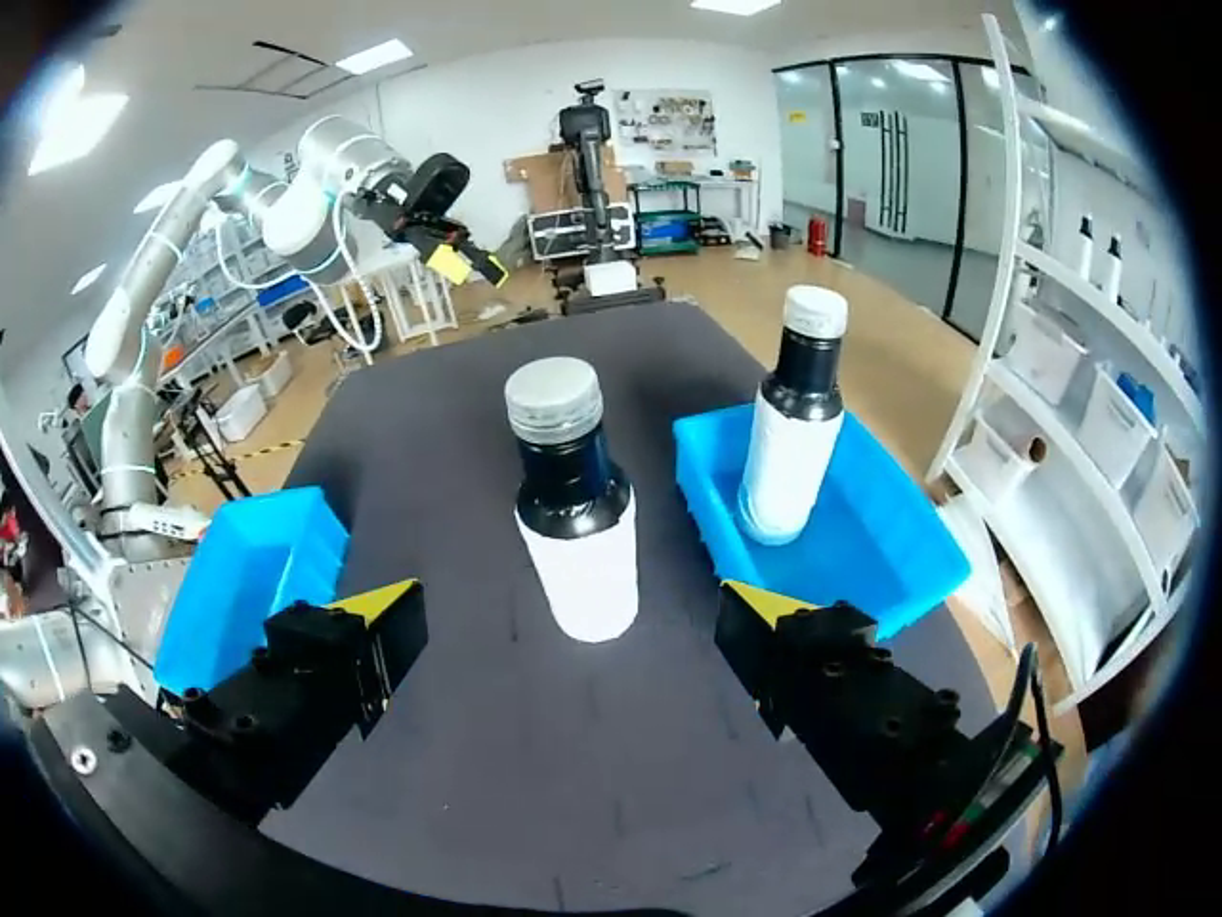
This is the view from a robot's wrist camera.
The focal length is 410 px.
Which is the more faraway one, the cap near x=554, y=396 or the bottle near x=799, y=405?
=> bottle
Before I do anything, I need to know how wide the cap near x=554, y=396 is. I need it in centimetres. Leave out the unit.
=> 3.7
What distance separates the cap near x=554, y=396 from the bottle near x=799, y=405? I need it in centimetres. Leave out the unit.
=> 15.8
